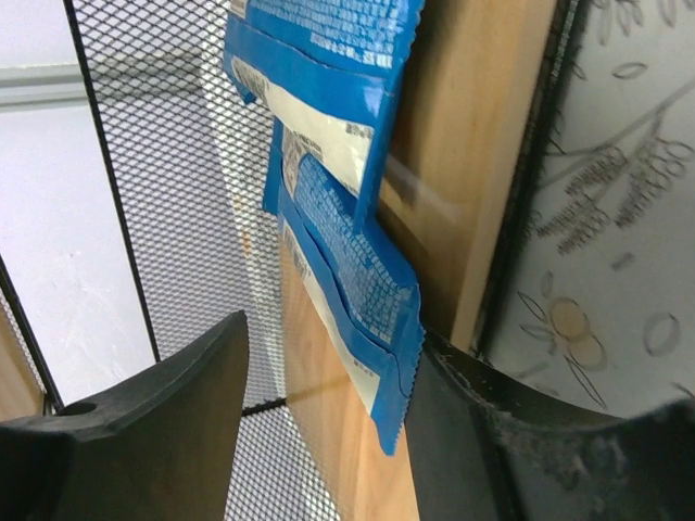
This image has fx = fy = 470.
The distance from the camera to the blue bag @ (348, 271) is 0.14 meters.
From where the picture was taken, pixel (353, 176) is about 0.13 meters away.
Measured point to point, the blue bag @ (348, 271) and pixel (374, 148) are 0.04 meters apart.
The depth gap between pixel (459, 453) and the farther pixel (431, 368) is 0.02 meters.
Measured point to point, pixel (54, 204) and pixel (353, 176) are 0.44 meters apart.
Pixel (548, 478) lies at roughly 0.05 meters from the camera.
